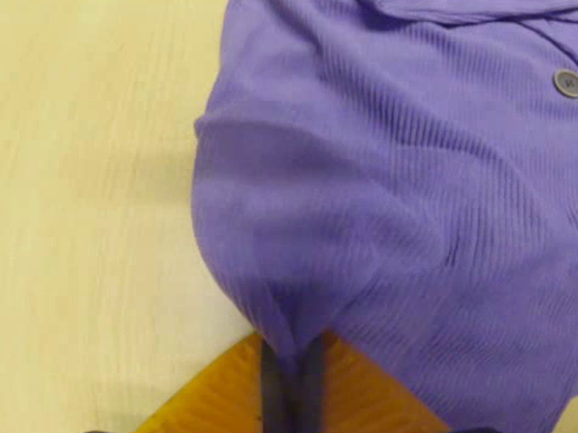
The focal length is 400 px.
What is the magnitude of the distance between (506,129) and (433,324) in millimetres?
121

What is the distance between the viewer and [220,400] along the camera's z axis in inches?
4.23

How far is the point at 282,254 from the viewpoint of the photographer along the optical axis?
162mm

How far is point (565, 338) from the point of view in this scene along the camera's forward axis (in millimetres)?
146

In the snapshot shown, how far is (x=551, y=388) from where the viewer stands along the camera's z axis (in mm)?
140

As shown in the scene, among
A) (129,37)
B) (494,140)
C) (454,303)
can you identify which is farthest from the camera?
(129,37)

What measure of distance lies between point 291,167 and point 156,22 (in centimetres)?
15.2

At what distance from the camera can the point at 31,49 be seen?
0.210 m

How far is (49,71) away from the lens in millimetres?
202

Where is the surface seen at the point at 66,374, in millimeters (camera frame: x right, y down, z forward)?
(-106, 89, 151)

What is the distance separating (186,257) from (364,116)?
0.112 metres

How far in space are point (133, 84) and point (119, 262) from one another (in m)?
0.113

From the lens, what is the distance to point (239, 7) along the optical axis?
0.671ft

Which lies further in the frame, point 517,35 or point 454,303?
point 517,35

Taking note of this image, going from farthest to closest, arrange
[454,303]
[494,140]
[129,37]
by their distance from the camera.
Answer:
1. [129,37]
2. [494,140]
3. [454,303]

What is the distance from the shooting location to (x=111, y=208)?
17.5cm

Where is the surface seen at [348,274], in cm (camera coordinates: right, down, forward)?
(2.4, 2.7, 15.5)

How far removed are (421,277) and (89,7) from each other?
0.966 ft

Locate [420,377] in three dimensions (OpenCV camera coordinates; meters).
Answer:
(0.056, 0.081, 0.150)

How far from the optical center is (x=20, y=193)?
0.581 ft

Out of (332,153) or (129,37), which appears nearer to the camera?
(332,153)

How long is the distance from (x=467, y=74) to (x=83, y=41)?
0.245 metres
